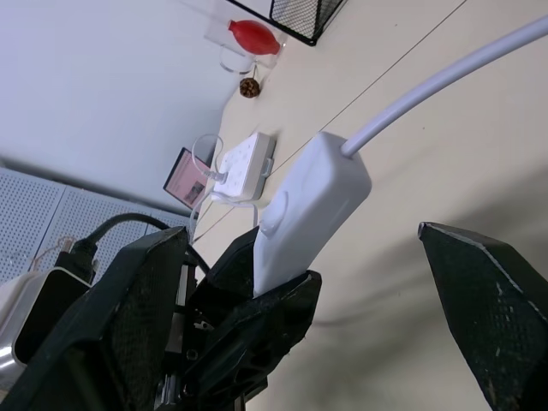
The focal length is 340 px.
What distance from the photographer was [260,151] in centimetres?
44.0

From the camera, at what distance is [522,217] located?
0.443 feet

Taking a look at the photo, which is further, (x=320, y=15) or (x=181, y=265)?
(x=320, y=15)

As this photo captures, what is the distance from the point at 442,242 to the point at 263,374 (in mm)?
77

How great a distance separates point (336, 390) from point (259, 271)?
13.5 centimetres

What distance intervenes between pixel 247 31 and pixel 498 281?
0.569 m

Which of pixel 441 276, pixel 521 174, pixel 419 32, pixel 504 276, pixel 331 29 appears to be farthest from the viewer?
pixel 331 29

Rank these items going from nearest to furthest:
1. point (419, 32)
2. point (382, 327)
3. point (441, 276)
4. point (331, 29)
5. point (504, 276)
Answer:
point (504, 276)
point (441, 276)
point (382, 327)
point (419, 32)
point (331, 29)

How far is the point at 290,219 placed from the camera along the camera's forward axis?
0.093 meters

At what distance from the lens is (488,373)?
0.069 metres

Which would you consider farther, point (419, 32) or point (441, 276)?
point (419, 32)

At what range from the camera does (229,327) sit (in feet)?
0.380

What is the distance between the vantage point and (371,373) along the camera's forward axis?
18.0 cm

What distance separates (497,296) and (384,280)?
0.129 meters

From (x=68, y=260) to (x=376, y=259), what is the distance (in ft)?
0.534

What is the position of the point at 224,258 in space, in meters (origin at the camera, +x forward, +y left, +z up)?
(0.141, 0.019, -0.022)

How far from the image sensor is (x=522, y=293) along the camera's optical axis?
60 millimetres

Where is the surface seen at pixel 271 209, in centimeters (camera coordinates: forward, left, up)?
(10.5, 0.0, -0.1)

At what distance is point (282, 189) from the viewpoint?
10.2 cm

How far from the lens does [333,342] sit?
0.214m

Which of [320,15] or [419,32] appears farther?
[320,15]

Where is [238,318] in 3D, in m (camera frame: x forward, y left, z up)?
(0.112, 0.010, -0.038)

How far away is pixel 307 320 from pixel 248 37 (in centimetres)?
53.8
